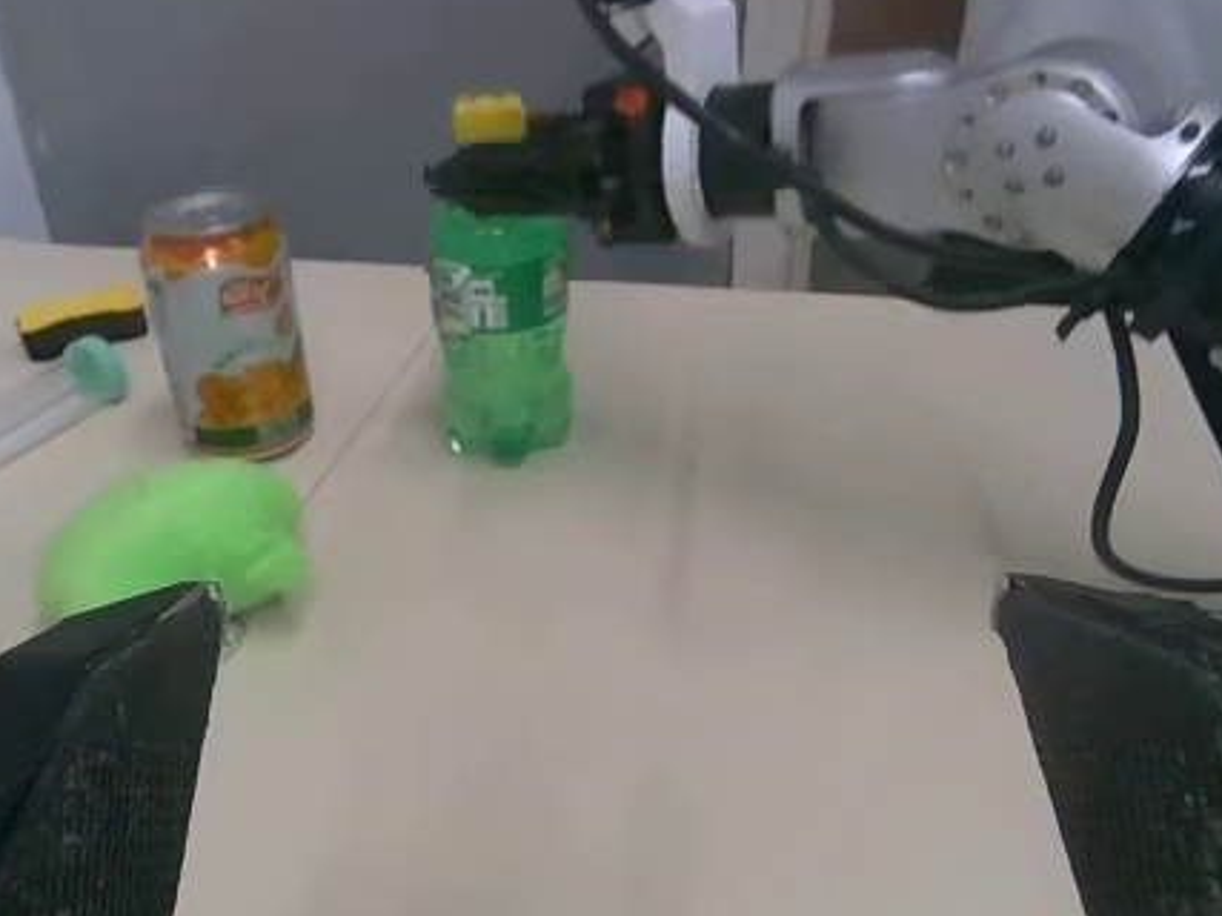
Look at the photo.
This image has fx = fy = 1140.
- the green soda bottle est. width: 5 centimeters
